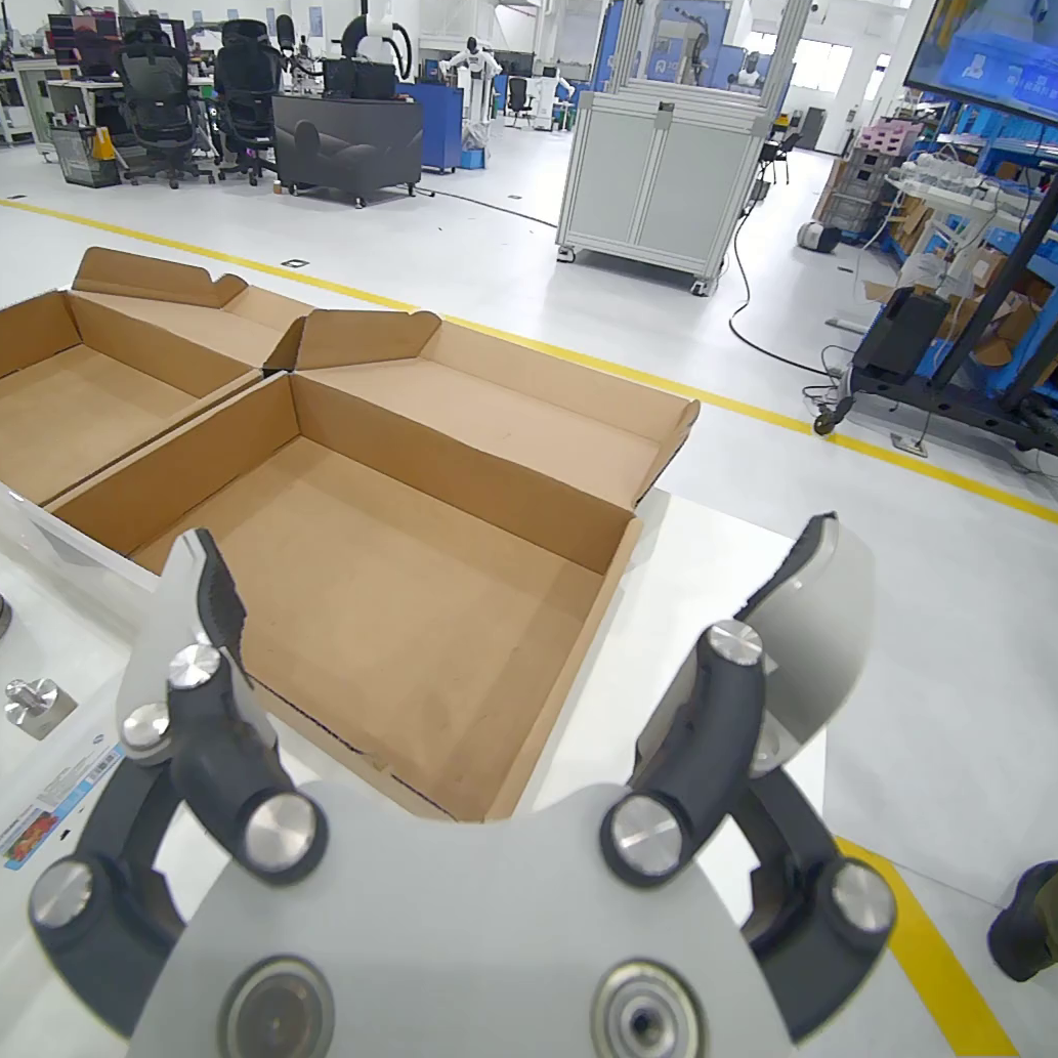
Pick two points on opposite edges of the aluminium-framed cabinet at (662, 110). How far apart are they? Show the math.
Real size ≈ 79.0 cm
Edge pixels: (592, 91), (765, 140)
Size in the image = sqrt((765 - 592)^2 + (140 - 91)^2) = 180 px
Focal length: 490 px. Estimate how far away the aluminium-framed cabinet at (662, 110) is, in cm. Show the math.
Depth = focal length * real size / size in the image = 490 * 79.0 / 180 = 215.1 cm
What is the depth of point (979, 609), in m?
1.14
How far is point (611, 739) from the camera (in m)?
0.29
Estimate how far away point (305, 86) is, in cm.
334.3
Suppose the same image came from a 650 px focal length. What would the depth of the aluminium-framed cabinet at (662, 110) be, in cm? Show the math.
Depth = focal length * real size / size in the image = 650 * 79.0 / 180 = 285.3 cm
